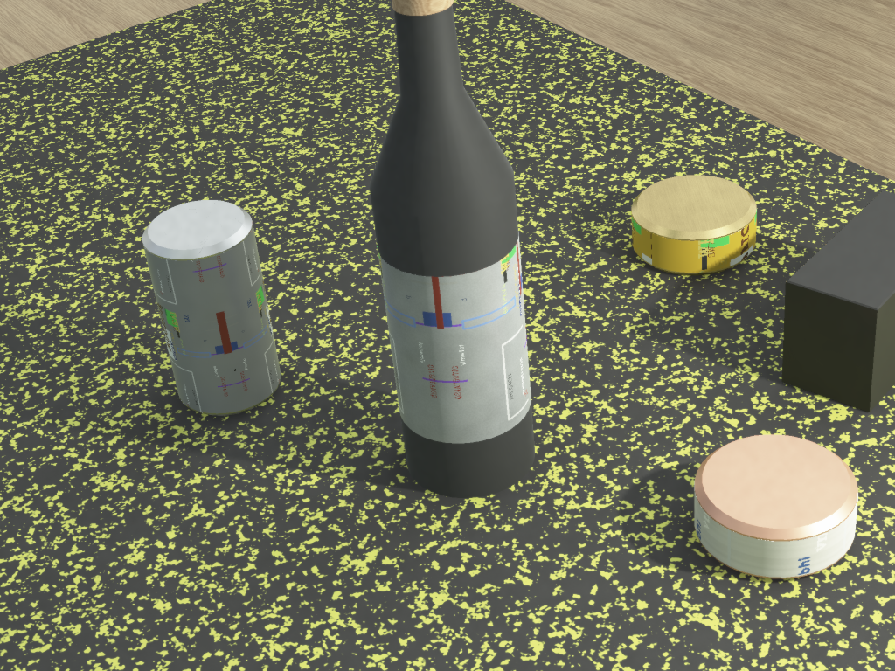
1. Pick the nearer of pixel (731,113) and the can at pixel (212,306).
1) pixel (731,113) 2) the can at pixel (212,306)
2
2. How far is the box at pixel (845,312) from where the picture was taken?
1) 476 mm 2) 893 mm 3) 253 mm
2
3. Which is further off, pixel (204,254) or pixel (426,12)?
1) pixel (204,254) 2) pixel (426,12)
1
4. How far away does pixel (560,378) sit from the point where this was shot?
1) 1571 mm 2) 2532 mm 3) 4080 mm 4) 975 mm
4
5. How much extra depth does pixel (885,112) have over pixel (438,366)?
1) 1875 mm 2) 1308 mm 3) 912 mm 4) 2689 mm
1
